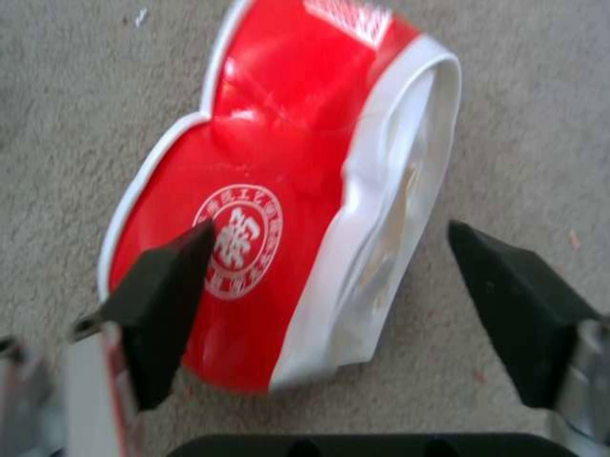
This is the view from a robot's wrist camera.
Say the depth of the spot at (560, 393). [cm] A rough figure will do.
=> 8
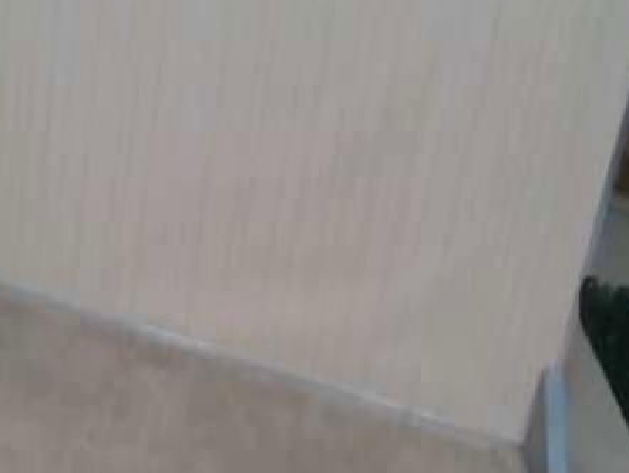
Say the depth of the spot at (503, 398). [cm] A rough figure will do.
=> 116
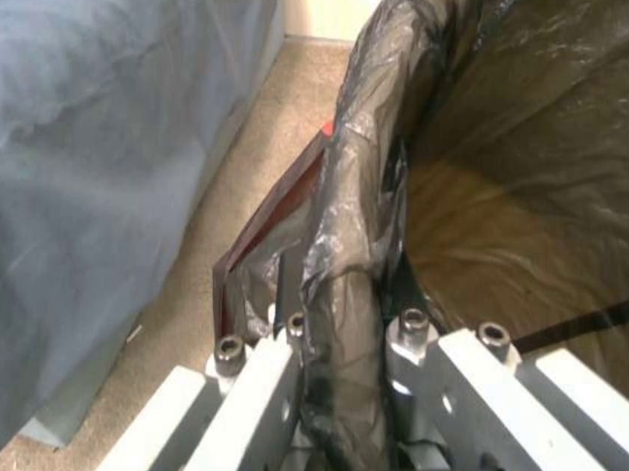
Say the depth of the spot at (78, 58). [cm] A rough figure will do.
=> 29
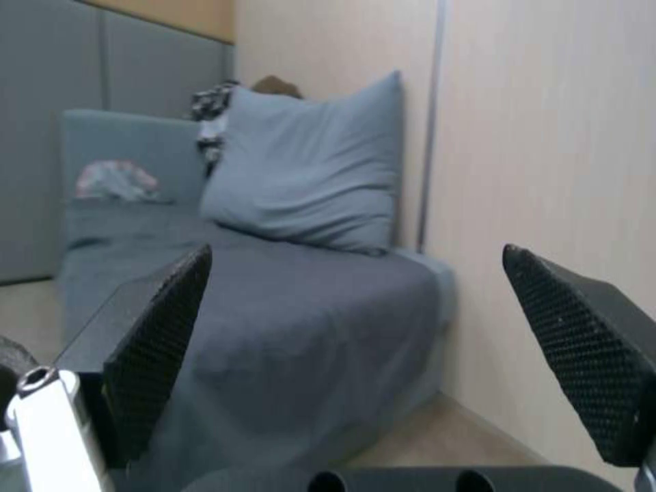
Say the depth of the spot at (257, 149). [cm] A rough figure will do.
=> 108
